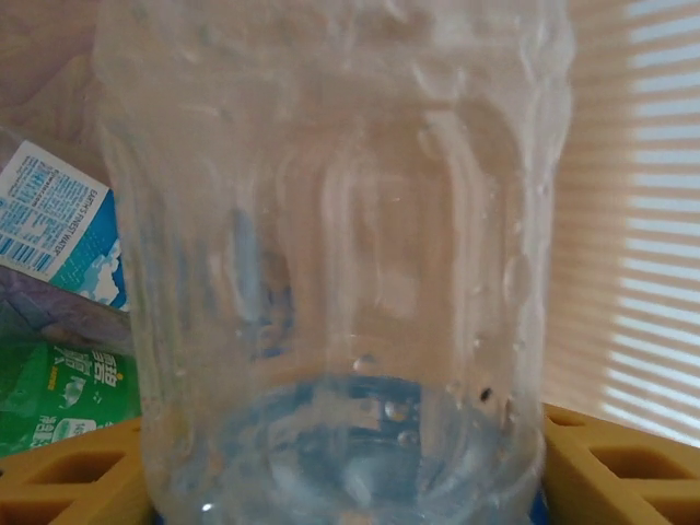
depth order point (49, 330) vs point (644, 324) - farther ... Point (644, 324)
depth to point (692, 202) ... 25.2 cm
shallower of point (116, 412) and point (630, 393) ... Point (116, 412)
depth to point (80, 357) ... 19.2 cm
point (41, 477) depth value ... 6.5 cm
